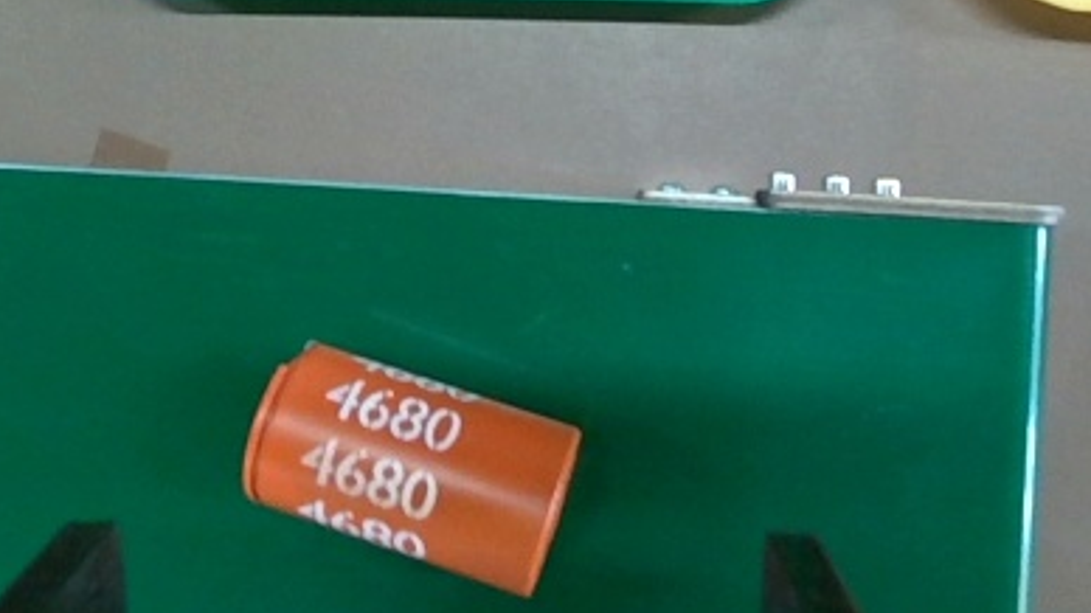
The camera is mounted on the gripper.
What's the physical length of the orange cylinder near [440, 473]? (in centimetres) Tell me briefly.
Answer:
The estimate for the length of the orange cylinder near [440, 473] is 6.9 cm.
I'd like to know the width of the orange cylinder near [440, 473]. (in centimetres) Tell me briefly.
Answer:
Measured across, the orange cylinder near [440, 473] comes to 3.6 cm.
